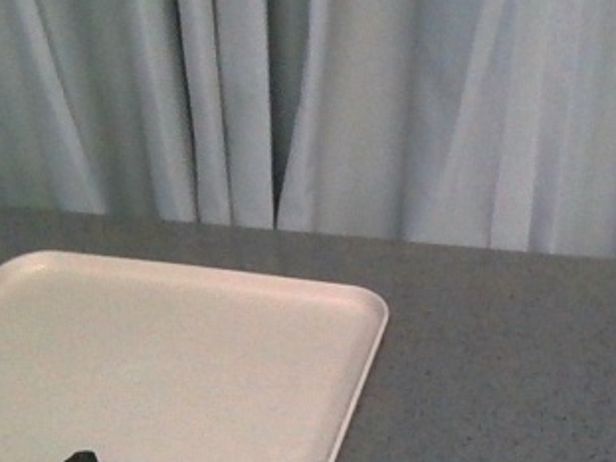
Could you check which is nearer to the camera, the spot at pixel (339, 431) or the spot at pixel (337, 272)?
The spot at pixel (339, 431)

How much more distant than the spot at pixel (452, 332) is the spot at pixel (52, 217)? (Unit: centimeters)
21.0 centimeters

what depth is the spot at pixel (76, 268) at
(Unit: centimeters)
65.9 centimeters

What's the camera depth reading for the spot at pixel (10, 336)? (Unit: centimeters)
57.4 centimeters

